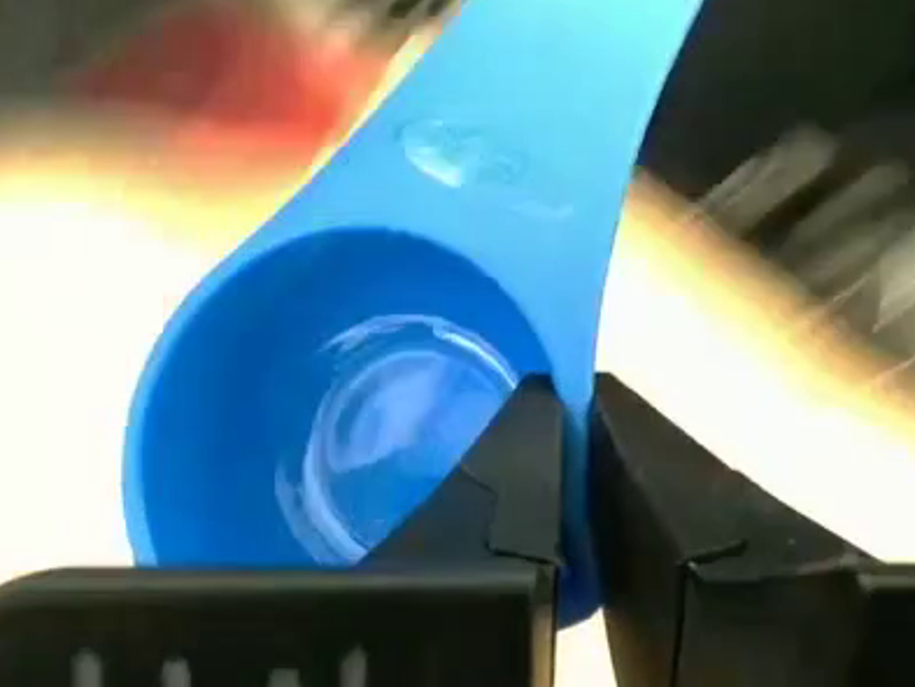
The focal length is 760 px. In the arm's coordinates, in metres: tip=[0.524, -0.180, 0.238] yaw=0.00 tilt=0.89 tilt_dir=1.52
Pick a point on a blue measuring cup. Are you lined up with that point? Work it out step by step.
Blue measuring cup: pixel (350, 345)
Going straight down, the gripper lands at: (498, 611)
Error right in the image ≈ -0.036 m
Error up in the image ≈ 0.019 m
Image right, in the arm's axes = (cos(yaw), sin(yaw)) = (cos(0.00), sin(0.00)) = (1.000, 0.000)
Image up, in the arm's axes = (-sin(yaw), cos(yaw)) = (0.000, 1.000)
Move = error right * image right + error up * image up = -0.036 * (1.000, 0.000) + 0.019 * (0.000, 1.000) = (-0.036, 0.019) m
New position = tip + move = (0.524, -0.180) + (-0.036, 0.019) = (0.488, -0.161) m
Distance to move = sqrt((-0.036)^2 + 0.019^2) = 0.041 m
Lined up (within 0.02 m)? 0.041 >= 0.02, so no
